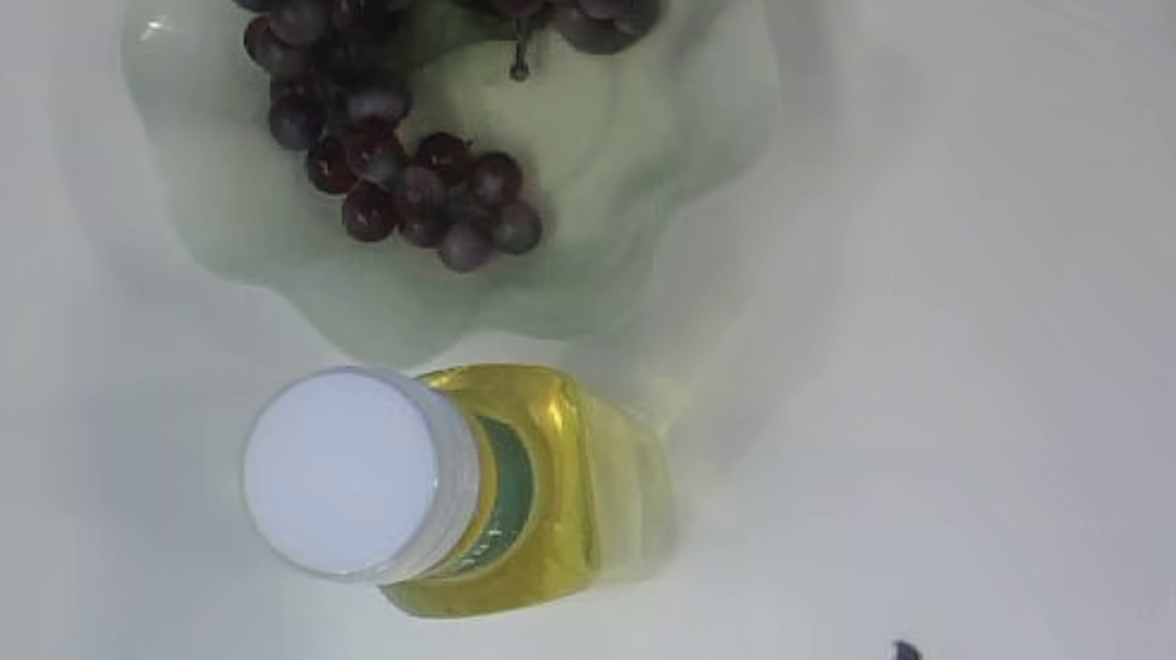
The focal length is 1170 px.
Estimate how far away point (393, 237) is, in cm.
41.8
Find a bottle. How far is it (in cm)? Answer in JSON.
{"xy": [474, 491], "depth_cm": 22.9}
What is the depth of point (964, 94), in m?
0.408
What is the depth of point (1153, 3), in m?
0.400
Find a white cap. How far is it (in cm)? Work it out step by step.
Location: (362, 467)
Edge pixels: (245, 475), (479, 475)
Size in the image = 479 − 245 = 234 px
Actual size ≈ 4.2 cm
Distance from the camera = focal length × actual size ÷ size in the image = 1170 × 4.2 ÷ 234 = 21.0 cm
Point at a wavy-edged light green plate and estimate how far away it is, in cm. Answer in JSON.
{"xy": [634, 132], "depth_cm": 42.2}
